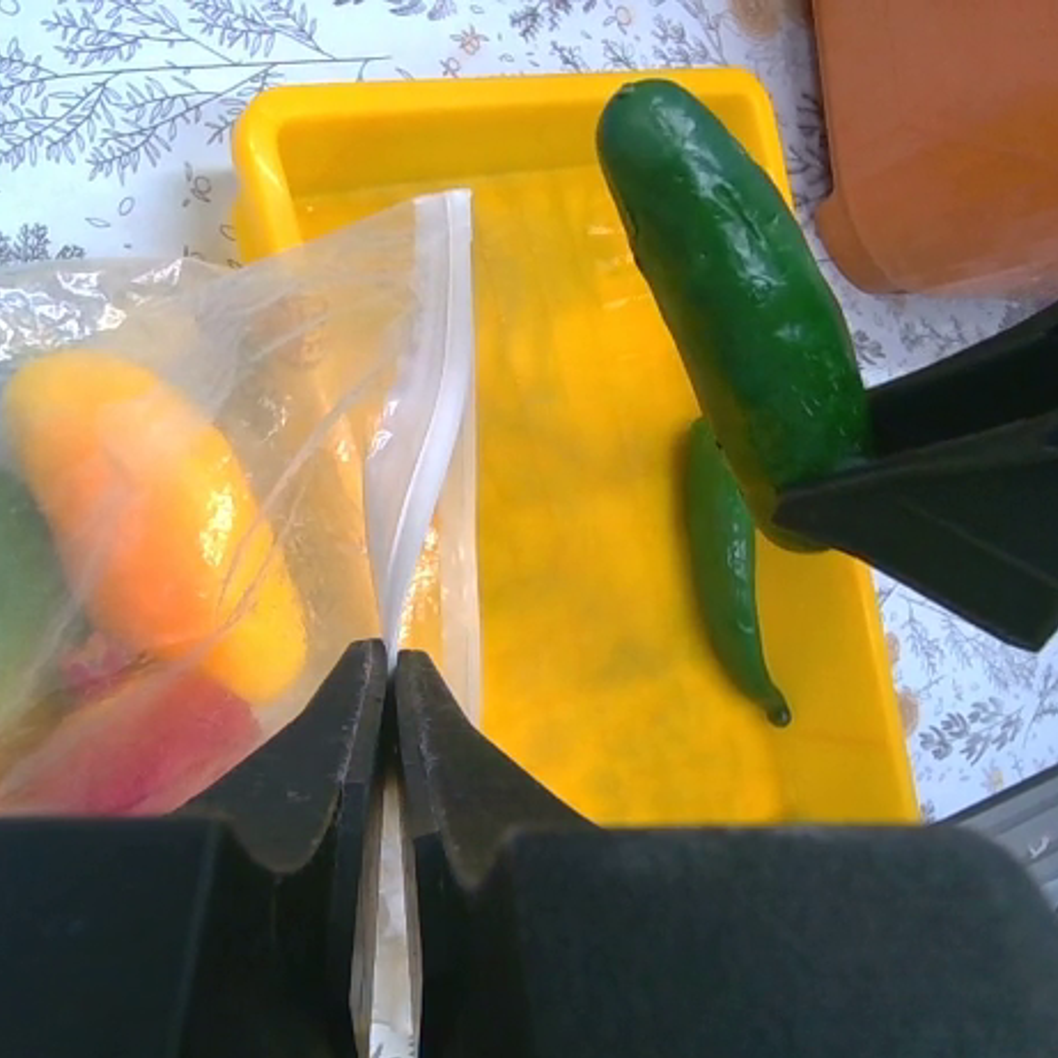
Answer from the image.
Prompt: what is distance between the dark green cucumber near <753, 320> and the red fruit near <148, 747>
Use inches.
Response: Approx. 7.6 in

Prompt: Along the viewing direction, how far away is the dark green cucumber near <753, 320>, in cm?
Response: Approx. 23.8 cm

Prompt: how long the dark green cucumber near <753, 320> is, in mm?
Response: Approx. 121 mm

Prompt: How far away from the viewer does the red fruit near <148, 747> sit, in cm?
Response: Approx. 22.3 cm

